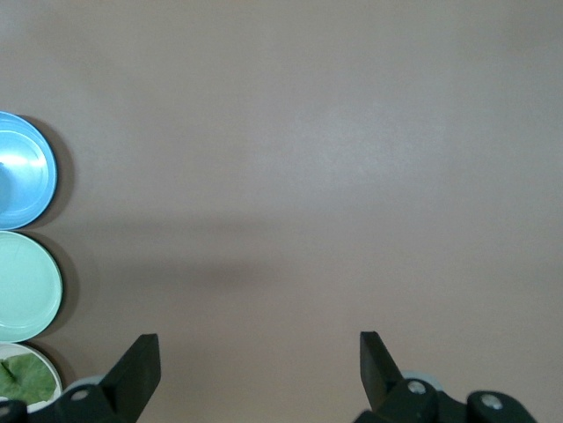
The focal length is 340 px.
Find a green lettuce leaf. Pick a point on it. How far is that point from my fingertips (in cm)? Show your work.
Where the fingertips would meet: at (261, 337), depth ~ 16.4 cm
Green lettuce leaf: at (26, 379), depth ~ 60.0 cm
Ahead = object depth - fingertip depth = 60.0 - 16.4 = 43.6 cm
Right of the fingertips ~ -44.6 cm
Down from the fingertips ~ 23.6 cm
Straight-line distance = sqrt(ahead**2 + right**2 + down**2) = sqrt(43.6**2 + (-44.6)**2 + 23.6**2) = 66.7 cm
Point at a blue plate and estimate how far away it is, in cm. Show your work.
Location: (28, 166)
Edge pixels: (28, 122), (28, 223)
Size in pixels = 223 - 122 = 101 px
Physical size ~ 16.7 cm
Distance = focal length * physical size / size in pixels = 340 * 16.7 / 101 = 56.2 cm
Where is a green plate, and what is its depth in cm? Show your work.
Location: (30, 275)
Edge pixels: (31, 240), (31, 337)
Size in pixels = 337 - 240 = 97 px
Physical size ~ 17.0 cm
Distance = focal length * physical size / size in pixels = 340 * 17.0 / 97 = 59.6 cm
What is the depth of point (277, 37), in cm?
55.3
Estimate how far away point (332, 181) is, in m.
0.575
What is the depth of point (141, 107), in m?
0.569
